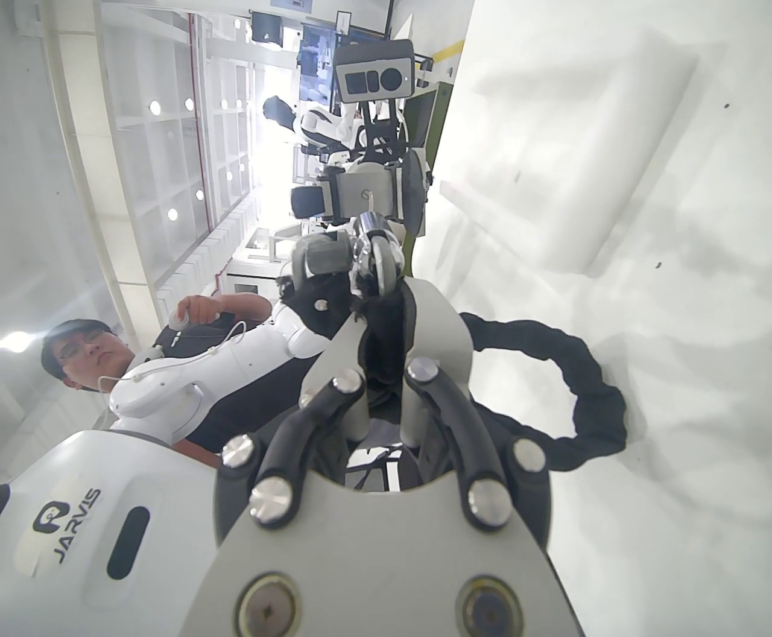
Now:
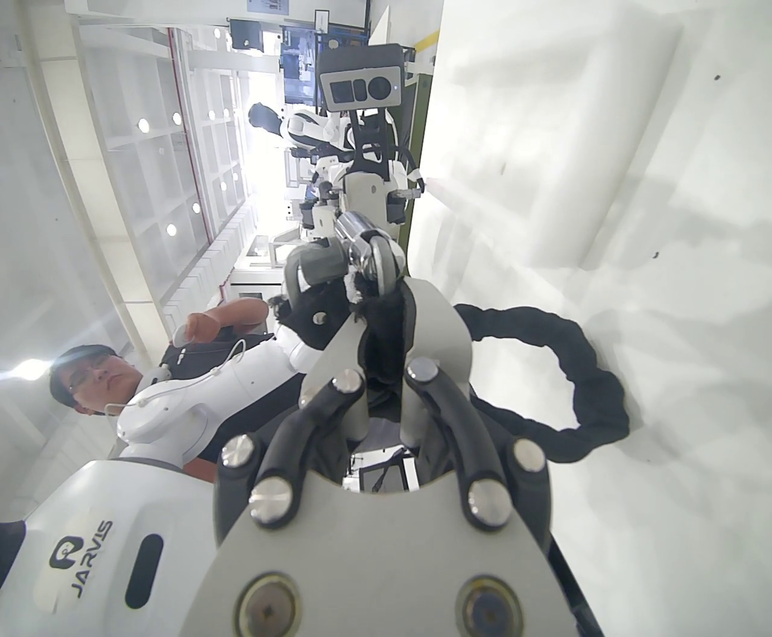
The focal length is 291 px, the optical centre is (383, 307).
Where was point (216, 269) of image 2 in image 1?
[214, 258]
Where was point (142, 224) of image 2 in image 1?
[144, 205]
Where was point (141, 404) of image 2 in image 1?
[136, 379]
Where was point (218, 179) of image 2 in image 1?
[224, 168]
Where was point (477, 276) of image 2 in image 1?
[481, 280]
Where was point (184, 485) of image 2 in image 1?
[174, 461]
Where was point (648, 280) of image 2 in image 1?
[647, 289]
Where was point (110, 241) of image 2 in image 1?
[109, 220]
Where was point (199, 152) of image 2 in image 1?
[208, 140]
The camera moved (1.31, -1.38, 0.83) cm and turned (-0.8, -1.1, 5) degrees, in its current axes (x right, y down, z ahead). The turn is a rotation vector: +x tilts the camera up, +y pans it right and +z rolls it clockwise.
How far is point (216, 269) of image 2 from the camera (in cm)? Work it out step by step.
Match in image 1: (214, 258)
Lens distortion: small
Without the rotation = (214, 258) rotated by (0.8, 1.1, -5) degrees = (217, 269)
Disparity in x = 217 - 216 = 1 px, too small to triangulate
Depth by eye ≈ 575.6 cm
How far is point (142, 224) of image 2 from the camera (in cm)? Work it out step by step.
Match in image 1: (144, 205)
Lens distortion: too large to triangulate
Depth by eye ≈ 426.3 cm
